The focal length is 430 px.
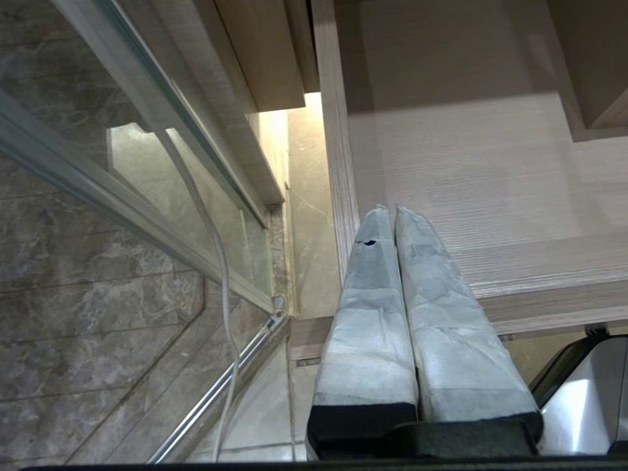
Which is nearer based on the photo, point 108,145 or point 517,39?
point 108,145

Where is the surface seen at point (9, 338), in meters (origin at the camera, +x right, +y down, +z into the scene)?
(-0.389, 0.133, 0.575)

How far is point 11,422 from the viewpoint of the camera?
0.540m

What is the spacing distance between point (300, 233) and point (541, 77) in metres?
0.358

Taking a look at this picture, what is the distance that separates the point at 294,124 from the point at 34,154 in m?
0.515

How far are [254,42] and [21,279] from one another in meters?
0.467

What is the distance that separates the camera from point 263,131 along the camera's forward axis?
1.568ft

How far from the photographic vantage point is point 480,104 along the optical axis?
0.382 metres

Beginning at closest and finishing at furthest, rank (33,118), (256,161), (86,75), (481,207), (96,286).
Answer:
(33,118) → (86,75) → (481,207) → (256,161) → (96,286)

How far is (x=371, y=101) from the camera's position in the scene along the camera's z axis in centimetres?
39.3

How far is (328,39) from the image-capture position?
0.283 meters

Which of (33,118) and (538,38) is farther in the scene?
(538,38)

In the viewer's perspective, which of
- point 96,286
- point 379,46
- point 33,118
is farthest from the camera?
point 96,286

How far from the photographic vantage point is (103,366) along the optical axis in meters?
0.547

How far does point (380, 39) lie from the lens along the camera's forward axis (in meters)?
0.413

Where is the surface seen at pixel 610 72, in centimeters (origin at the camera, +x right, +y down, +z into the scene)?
(24.0, -13.2, 31.9)

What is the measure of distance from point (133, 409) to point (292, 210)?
12.68 inches

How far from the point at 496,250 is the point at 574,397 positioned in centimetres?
13.3

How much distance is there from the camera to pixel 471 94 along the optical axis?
386 millimetres

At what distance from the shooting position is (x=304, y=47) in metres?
0.382

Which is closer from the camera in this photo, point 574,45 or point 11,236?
point 574,45

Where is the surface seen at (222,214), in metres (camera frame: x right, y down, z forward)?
(-0.084, -0.019, 0.398)

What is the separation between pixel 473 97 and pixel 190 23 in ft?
0.818
